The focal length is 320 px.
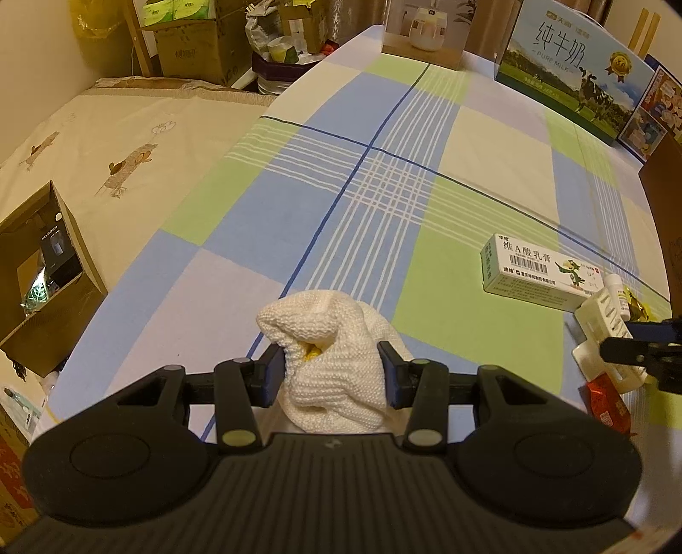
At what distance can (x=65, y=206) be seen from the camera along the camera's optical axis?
51.4 cm

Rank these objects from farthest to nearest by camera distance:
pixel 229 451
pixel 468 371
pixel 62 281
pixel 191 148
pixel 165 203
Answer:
pixel 191 148, pixel 165 203, pixel 62 281, pixel 468 371, pixel 229 451

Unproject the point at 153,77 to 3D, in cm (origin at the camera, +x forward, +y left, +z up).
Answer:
(89.0, 67.1, 72.3)

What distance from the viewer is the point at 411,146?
309 millimetres

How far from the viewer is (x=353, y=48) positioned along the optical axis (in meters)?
0.436

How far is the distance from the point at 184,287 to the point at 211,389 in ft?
0.447

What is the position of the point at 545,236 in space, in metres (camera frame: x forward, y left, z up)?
(0.264, -0.210, 0.034)

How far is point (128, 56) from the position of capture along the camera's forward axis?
856 mm

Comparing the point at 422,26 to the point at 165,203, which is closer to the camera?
the point at 422,26

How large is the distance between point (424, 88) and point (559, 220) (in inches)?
10.06

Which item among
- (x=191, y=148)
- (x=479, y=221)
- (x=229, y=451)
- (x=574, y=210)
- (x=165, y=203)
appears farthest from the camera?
(x=191, y=148)

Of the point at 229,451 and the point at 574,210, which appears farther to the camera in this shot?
the point at 574,210

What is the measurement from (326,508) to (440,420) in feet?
0.119

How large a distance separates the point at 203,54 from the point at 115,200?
0.582m

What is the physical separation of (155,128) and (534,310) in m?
0.959

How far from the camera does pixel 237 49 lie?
0.858 meters

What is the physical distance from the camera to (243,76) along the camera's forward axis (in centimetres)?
96.0

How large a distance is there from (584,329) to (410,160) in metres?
0.228

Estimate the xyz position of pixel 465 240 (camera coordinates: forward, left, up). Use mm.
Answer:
(252, -112, 26)

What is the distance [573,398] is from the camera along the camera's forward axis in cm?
18.1

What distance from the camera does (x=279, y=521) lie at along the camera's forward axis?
0.126ft

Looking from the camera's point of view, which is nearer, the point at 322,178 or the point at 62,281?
the point at 322,178

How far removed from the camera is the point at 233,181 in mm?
266
